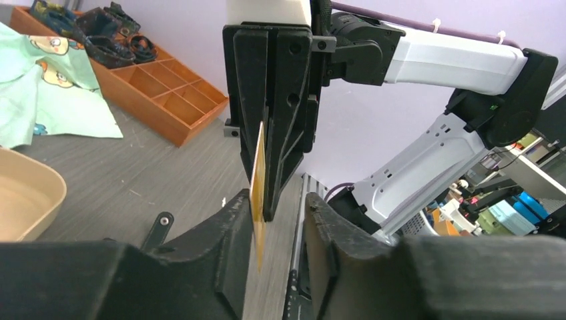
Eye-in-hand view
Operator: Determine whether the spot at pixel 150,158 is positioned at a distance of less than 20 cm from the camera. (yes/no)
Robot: No
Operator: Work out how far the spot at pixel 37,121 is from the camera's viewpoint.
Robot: 38.8 cm
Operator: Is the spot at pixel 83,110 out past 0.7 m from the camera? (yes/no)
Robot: No
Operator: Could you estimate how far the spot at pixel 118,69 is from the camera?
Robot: 51.8 cm
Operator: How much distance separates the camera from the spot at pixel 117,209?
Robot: 36.5 cm
